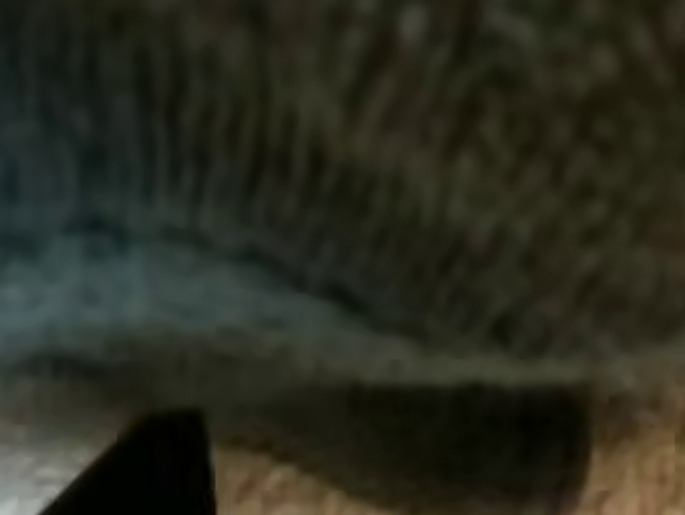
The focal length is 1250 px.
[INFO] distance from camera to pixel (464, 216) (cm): 14.8
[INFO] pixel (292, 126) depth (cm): 14.6
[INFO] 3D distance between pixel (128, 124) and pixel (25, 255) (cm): 2.2
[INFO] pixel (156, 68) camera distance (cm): 14.6
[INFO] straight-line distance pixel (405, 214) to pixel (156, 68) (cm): 3.3
